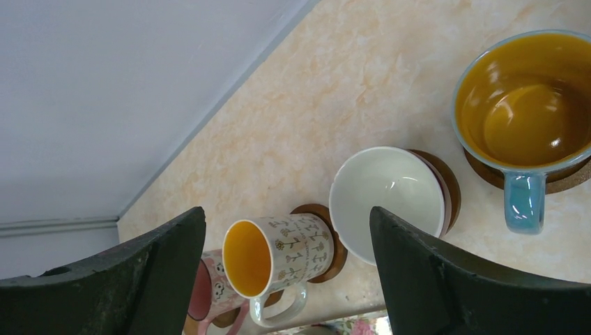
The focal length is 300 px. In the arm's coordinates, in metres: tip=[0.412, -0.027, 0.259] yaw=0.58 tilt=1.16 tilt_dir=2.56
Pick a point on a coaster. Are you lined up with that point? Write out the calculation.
Coaster: pixel (313, 209)
Going straight down, the gripper lands at: (438, 211)
Error right in the image ~ -0.166 m
Error up in the image ~ 0.002 m
Image right, in the arm's axes = (cos(yaw), sin(yaw)) = (cos(0.58), sin(0.58)) = (0.836, 0.548)
Image up, in the arm's axes = (-sin(yaw), cos(yaw)) = (-0.548, 0.836)
Move = error right * image right + error up * image up = -0.166 * (0.836, 0.548) + 0.002 * (-0.548, 0.836) = (-0.140, -0.089) m
Target = tip + move = (0.412, -0.027) + (-0.140, -0.089) = (0.272, -0.116) m
Distance to move = sqrt((-0.140)**2 + (-0.089)**2) = 0.166 m
Lined up (within 0.02 m)? 0.166 >= 0.02, so no
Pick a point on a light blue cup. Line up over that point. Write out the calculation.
Light blue cup: pixel (511, 73)
Going straight down, the gripper lands at: (438, 211)
Error right in the image ~ 0.083 m
Error up in the image ~ 0.106 m
Image right, in the arm's axes = (cos(yaw), sin(yaw)) = (cos(0.58), sin(0.58)) = (0.836, 0.548)
Image up, in the arm's axes = (-sin(yaw), cos(yaw)) = (-0.548, 0.836)
Move = error right * image right + error up * image up = 0.083 * (0.836, 0.548) + 0.106 * (-0.548, 0.836) = (0.011, 0.134) m
Target = tip + move = (0.412, -0.027) + (0.011, 0.134) = (0.423, 0.107) m
Distance to move = sqrt(0.011**2 + 0.134**2) = 0.134 m
Lined up already (within 0.02 m)? 0.134 >= 0.02, so no
